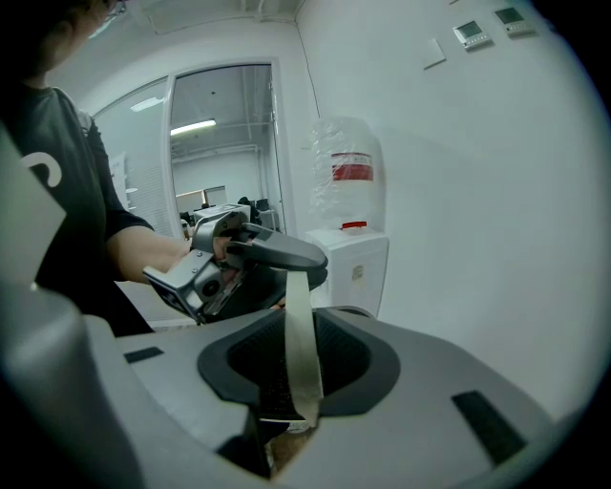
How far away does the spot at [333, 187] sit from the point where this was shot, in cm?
50.4
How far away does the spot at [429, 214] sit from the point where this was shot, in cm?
36.5
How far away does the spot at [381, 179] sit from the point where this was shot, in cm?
51.3
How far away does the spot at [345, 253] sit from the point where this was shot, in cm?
50.4
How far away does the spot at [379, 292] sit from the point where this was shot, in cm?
63.1
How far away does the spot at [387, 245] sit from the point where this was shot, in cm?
55.9
